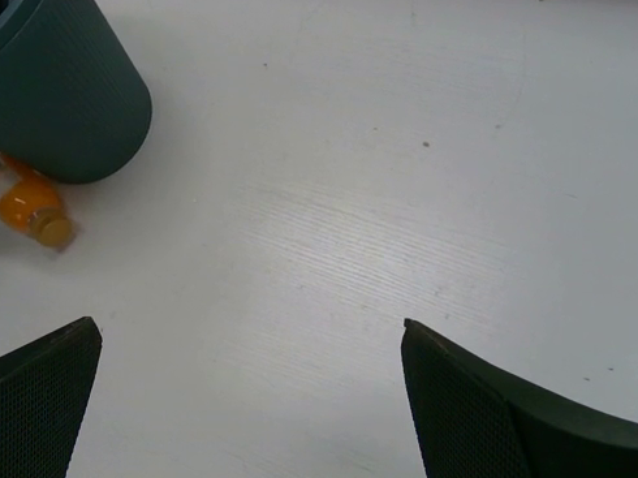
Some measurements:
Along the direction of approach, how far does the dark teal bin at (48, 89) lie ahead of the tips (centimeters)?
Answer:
30.9
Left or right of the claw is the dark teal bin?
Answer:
left
